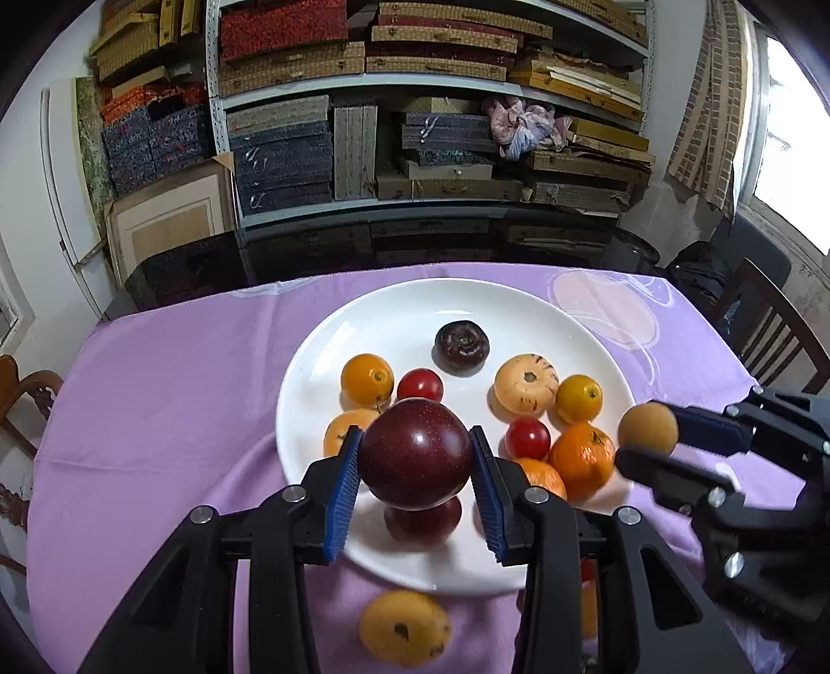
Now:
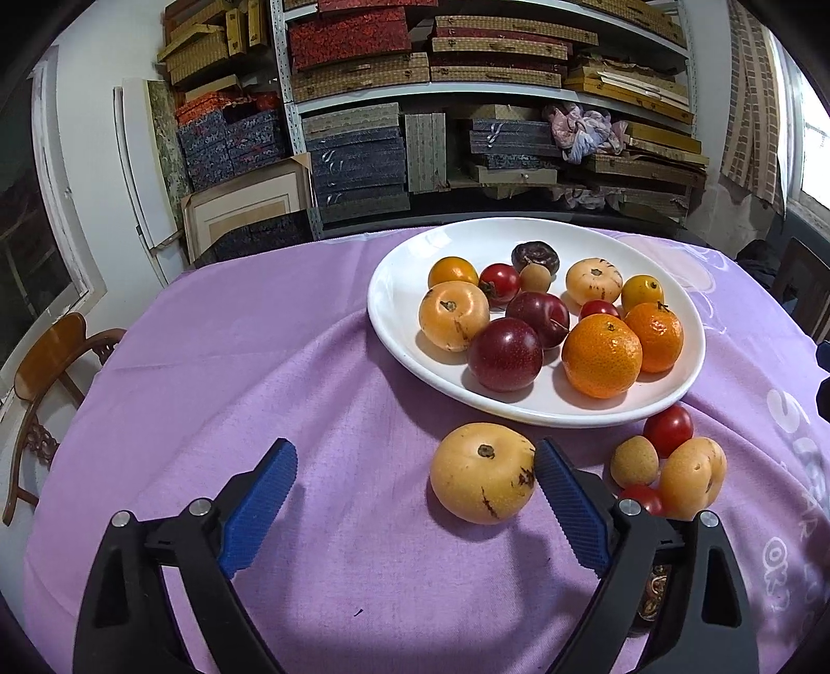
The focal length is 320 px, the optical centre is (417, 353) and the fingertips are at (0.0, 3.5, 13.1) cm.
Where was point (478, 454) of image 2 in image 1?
[395, 632]
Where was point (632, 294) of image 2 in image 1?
[567, 400]
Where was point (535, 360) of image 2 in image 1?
[453, 514]
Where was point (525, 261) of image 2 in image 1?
[451, 353]
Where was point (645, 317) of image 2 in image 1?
[577, 446]
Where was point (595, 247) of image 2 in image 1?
[529, 314]
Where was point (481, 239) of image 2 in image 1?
[403, 313]
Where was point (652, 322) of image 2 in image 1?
[584, 453]
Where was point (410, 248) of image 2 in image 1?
[321, 336]
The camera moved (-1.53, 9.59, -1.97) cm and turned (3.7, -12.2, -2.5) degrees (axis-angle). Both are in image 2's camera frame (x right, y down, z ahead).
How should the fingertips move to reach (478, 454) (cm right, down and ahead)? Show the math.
In image 1: (395, 632)
Lens distortion: too large to triangulate
Depth by eye ≈ 12.1 cm
Right of the camera ≈ 2.4 cm
Down from the camera ≈ 4.0 cm
Offset = (right, down, depth) - fingertips = (2.4, 4.0, 12.1) - (0.0, 3.5, 13.1) = (2.4, 0.5, -1.0) cm
Is that point where the fingertips would close? maybe
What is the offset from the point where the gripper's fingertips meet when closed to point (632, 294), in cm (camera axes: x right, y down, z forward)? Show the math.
In image 1: (567, 400)
Lens distortion: too large to triangulate
Depth by eye ≈ 19.6 cm
Right of the camera ≈ 16.0 cm
Down from the camera ≈ -4.4 cm
Offset = (right, down, depth) - fingertips = (16.0, -4.4, 19.6) - (0.0, 3.5, 13.1) = (16.0, -7.9, 6.5) cm
Is that point where the fingertips would close? no
